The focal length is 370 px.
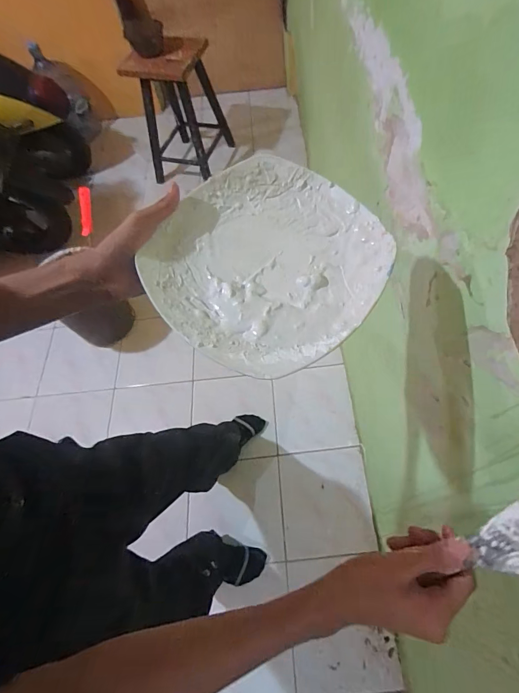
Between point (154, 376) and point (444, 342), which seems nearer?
point (444, 342)

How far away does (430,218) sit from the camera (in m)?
0.46

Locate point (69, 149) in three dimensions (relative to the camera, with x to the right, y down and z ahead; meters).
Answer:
(-0.937, -0.987, 1.841)

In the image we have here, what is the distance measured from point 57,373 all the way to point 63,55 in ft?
5.81

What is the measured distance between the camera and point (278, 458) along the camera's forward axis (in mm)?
1291

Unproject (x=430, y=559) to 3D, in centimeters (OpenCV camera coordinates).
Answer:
(14.5, 17.7, 32.1)

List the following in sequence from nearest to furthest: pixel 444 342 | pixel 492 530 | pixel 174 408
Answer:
pixel 492 530, pixel 444 342, pixel 174 408

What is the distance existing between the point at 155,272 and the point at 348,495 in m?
1.05

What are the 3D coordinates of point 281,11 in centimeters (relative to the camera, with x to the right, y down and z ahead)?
(11.7, -172.6, 176.8)

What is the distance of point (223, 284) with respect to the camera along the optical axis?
15.16 inches

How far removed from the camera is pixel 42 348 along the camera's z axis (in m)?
1.44

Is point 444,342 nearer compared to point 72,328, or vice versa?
point 444,342

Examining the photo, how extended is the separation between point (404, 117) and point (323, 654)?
4.226ft

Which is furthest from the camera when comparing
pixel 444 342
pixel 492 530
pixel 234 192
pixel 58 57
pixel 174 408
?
pixel 58 57

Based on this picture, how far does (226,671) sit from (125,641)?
0.09 metres

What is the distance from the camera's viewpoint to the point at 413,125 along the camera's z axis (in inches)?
18.29

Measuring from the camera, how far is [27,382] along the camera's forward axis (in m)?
1.40

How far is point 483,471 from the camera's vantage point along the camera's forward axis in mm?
422

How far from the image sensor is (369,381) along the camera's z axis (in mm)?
1332

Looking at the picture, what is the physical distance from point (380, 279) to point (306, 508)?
101.9cm

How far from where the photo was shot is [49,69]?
203.1 centimetres

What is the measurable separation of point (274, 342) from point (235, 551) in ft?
3.32

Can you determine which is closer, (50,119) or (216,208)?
(216,208)
